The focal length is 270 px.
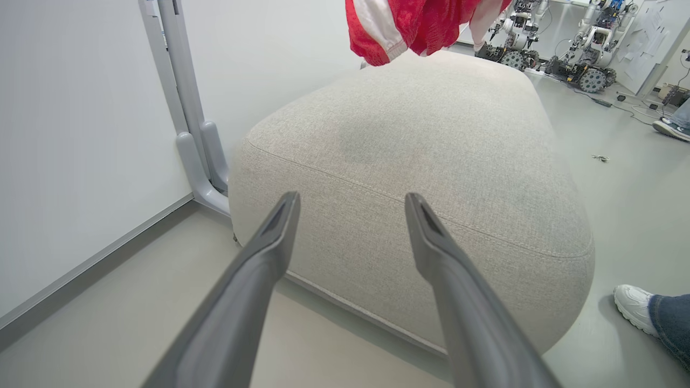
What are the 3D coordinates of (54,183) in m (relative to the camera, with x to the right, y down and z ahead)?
(-0.474, -0.002, 0.402)

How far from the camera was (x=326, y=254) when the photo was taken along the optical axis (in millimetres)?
392

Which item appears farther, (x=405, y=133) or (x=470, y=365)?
(x=405, y=133)

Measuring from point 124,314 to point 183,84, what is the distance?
477 millimetres

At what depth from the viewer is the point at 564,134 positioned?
1512mm

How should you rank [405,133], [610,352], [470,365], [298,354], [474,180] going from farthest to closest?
[610,352], [298,354], [405,133], [474,180], [470,365]

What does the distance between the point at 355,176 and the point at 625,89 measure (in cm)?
389.5

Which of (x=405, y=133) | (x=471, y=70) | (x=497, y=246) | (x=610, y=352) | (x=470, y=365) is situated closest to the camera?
(x=470, y=365)

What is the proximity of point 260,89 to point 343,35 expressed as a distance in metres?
0.526

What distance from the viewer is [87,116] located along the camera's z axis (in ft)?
1.364

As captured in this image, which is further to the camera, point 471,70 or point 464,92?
point 471,70

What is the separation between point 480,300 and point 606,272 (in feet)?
3.170

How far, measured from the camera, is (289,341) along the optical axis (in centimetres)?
48.3

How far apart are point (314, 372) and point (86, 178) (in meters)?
0.526

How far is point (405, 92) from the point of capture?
551 millimetres

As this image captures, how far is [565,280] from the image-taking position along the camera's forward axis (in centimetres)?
28.9

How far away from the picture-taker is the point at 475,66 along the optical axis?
0.858 m

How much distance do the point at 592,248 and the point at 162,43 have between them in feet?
2.504

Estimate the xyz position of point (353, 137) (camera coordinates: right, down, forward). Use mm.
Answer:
(12, -73, 402)

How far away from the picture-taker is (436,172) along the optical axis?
353 mm

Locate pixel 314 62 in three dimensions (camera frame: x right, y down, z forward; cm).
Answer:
(-11.5, -45.0, 96.2)

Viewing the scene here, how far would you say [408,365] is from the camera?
47.3cm

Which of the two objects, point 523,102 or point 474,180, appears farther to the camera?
point 523,102
